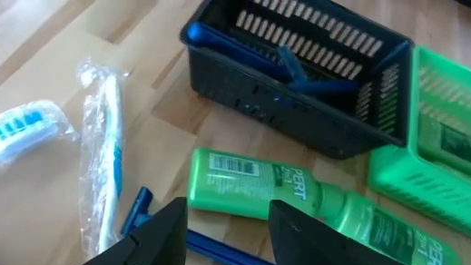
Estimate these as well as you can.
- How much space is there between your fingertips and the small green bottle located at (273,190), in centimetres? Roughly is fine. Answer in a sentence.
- Measured at the fingertips, my distance to the small green bottle located at (273,190) is 7 centimeters.
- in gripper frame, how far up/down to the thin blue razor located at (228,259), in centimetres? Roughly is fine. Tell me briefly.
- Go 5 centimeters down.
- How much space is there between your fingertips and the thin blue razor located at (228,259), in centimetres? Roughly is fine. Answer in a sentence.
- Measured at the fingertips, my distance to the thin blue razor located at (228,259) is 7 centimeters.
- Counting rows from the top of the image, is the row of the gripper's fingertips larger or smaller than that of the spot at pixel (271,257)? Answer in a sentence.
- The row number is smaller for the gripper's fingertips.
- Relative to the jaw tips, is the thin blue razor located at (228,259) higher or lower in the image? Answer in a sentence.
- In the image, the thin blue razor located at (228,259) appears lower than the jaw tips.
